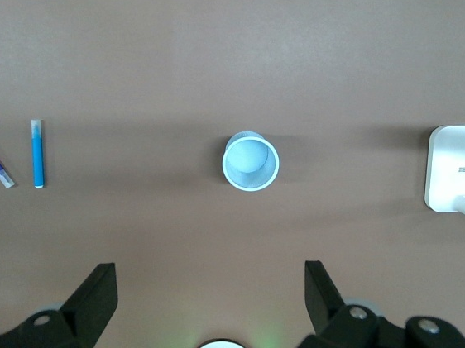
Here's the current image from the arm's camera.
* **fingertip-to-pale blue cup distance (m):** 0.437
